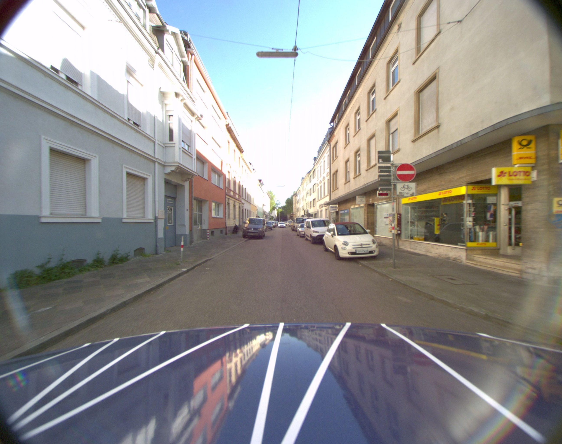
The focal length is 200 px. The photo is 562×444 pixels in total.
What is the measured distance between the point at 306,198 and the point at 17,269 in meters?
48.3

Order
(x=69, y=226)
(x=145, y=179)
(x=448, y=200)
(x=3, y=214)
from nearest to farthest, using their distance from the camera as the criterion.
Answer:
(x=3, y=214) < (x=69, y=226) < (x=448, y=200) < (x=145, y=179)

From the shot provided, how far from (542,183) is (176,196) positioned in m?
14.0

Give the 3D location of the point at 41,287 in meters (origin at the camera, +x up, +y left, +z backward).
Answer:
(-1.47, 5.59, -4.59)

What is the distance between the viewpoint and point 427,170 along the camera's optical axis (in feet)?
25.7

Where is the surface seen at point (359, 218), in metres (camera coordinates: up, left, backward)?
(0.43, -6.25, -15.91)

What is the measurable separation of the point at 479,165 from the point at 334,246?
205 inches

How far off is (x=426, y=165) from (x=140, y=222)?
11193 millimetres

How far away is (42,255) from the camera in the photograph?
4.76 meters

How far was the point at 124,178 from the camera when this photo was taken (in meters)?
7.44

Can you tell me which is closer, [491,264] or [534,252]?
[534,252]

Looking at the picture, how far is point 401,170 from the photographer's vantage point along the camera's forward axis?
19.8 feet

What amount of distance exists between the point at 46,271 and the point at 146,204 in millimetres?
4214

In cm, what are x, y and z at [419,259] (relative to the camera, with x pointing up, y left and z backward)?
(-139, -542, -779)

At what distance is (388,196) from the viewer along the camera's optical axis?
10752mm

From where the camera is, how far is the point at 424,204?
980 cm

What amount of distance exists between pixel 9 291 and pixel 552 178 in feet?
39.1

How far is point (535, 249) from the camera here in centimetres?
461

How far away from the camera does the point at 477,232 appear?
6.48m

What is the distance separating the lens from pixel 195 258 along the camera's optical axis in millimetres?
8957

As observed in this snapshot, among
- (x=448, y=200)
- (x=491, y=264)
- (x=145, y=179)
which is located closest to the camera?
(x=491, y=264)

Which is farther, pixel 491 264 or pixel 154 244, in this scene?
pixel 154 244

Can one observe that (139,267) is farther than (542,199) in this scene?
Yes
